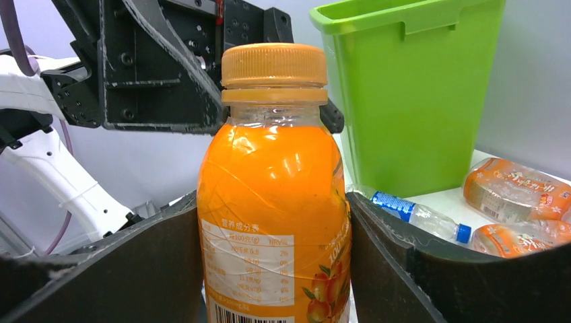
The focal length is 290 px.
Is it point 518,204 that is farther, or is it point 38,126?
point 518,204

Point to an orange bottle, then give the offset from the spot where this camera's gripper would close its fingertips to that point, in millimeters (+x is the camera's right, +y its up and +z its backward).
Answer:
[273,202], offset (0, 6, 60)

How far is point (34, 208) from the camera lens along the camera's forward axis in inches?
26.63

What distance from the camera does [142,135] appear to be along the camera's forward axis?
29.30 inches

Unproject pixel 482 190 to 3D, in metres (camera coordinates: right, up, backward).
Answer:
(0.357, -0.053, -0.519)

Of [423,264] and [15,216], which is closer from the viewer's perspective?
[423,264]

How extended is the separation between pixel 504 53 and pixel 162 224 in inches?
28.64

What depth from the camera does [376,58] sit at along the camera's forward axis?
1.497 ft

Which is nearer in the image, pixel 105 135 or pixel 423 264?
pixel 423 264

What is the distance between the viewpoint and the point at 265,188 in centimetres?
9.0

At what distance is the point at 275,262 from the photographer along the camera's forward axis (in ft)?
0.302

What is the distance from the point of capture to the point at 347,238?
10.9 cm

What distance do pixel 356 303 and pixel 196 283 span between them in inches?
2.69

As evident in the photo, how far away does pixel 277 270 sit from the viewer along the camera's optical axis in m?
0.092

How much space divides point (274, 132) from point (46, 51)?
2.367 feet

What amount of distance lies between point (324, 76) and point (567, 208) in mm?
554

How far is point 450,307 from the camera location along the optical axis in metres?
0.058

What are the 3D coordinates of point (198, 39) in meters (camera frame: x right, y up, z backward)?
(-0.061, 0.088, -0.209)
